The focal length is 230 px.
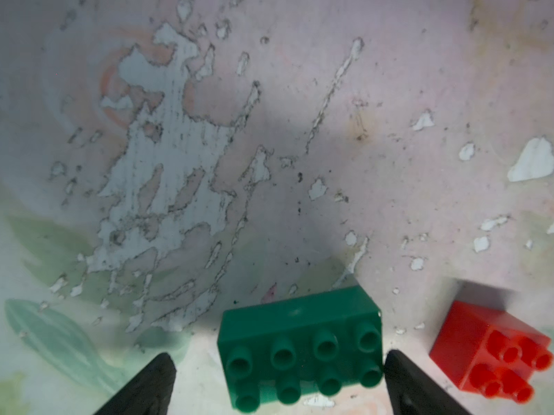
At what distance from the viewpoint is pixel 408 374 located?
0.241 ft

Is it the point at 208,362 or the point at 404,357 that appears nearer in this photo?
the point at 404,357

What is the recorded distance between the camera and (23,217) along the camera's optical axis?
0.287 feet

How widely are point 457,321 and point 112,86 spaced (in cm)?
16.7

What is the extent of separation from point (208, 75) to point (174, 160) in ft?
0.099

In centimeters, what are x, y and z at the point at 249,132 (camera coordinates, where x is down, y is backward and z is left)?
(-2.6, -8.8, 1.0)

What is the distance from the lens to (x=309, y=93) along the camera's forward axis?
0.286 feet

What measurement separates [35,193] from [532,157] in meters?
0.196

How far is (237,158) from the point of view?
0.089 m

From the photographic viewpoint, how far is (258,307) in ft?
0.322

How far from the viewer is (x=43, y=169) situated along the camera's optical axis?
85 mm

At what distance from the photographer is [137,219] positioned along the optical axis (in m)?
0.091

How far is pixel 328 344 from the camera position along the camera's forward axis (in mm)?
84

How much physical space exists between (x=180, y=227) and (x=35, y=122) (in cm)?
5.8

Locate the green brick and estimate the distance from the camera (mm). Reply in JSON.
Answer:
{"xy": [301, 341], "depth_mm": 83}

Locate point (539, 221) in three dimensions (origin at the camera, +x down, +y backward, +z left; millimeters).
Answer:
(6, -104, -118)
